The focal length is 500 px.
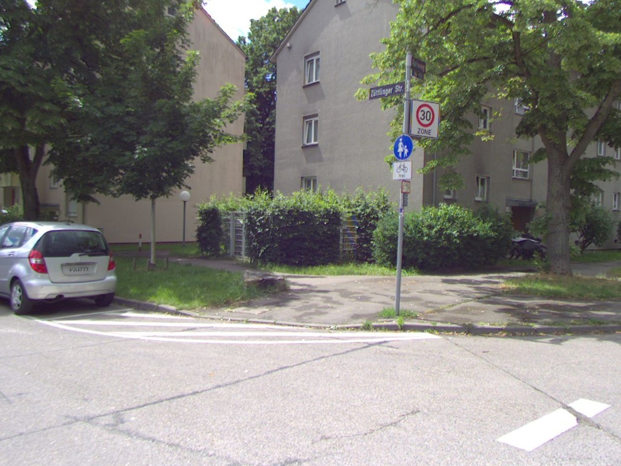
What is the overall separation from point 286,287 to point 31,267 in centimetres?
516

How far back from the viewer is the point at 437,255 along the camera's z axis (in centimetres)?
1552

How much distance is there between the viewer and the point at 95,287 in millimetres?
9039

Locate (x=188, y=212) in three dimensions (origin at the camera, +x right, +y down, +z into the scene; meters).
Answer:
(-7.31, -1.20, 29.52)

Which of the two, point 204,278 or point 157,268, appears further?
point 157,268

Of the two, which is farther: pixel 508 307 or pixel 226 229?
pixel 226 229

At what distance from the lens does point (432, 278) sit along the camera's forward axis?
13.2 metres

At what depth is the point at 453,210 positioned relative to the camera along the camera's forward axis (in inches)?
636

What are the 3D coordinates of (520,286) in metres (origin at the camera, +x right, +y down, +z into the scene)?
(4.79, 1.17, 11.70)

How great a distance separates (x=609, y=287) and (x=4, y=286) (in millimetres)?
12381

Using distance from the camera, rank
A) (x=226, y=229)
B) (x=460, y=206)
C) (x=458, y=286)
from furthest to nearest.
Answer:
(x=226, y=229), (x=460, y=206), (x=458, y=286)

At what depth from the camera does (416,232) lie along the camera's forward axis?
15.3 metres

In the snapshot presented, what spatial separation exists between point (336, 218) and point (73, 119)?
28.7 ft

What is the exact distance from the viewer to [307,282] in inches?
476

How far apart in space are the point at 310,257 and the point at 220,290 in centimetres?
631

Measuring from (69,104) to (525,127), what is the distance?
11.5 m

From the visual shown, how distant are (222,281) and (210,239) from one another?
7.92m

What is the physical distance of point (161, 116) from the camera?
40.9 ft

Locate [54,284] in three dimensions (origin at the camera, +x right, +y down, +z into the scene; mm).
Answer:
(-4416, 851, 8450)

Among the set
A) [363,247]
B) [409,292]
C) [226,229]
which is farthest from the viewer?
[226,229]

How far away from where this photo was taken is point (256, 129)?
130ft

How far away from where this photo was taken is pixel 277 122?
82.5 ft
